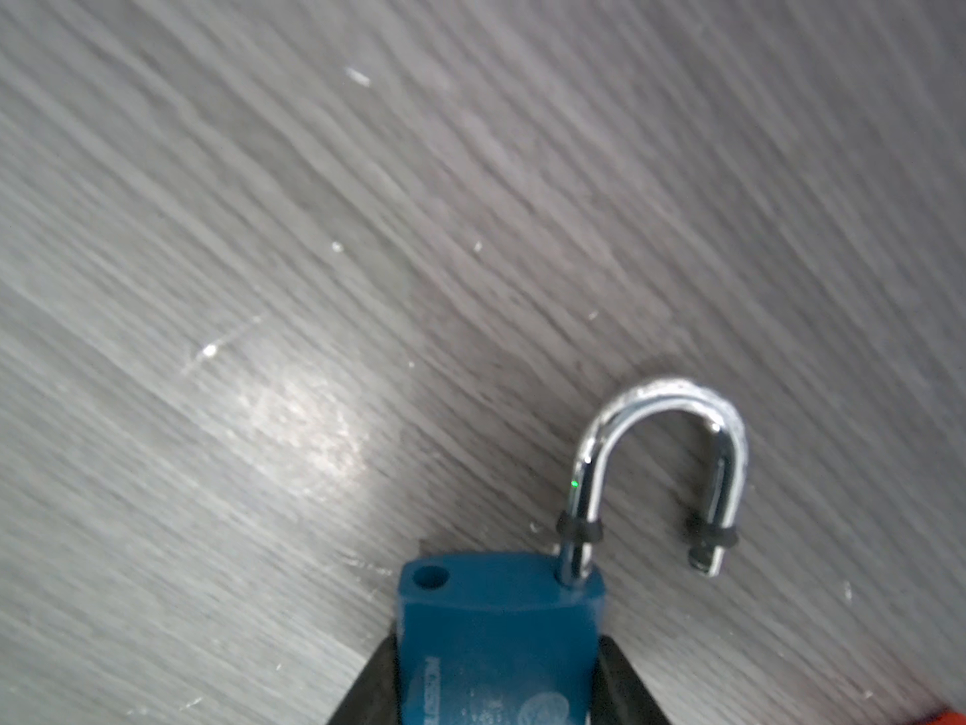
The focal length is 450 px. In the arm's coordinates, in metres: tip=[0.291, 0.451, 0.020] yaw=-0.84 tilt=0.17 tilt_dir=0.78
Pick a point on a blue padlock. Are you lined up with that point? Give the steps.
Blue padlock: at (497, 662)
Going straight down, the gripper lands at: (497, 656)
Gap right in the picture: about -0.001 m
Gap up in the picture: about 0.013 m
Picture right, in the arm's axes = (cos(yaw), sin(yaw)) = (cos(-0.84), sin(-0.84)) = (0.667, -0.745)
Picture up, in the arm's axes = (-sin(yaw), cos(yaw)) = (0.745, 0.667)
Move = gap right * picture right + gap up * picture up = -0.001 * (0.667, -0.745) + 0.013 * (0.745, 0.667) = (0.009, 0.009) m
New position = tip + move = (0.291, 0.451) + (0.009, 0.009) = (0.300, 0.460) m
Distance to move = sqrt(0.009^2 + 0.009^2) = 0.013 m
Lined up (within 0.02 m)? 0.013 < 0.02, so yes
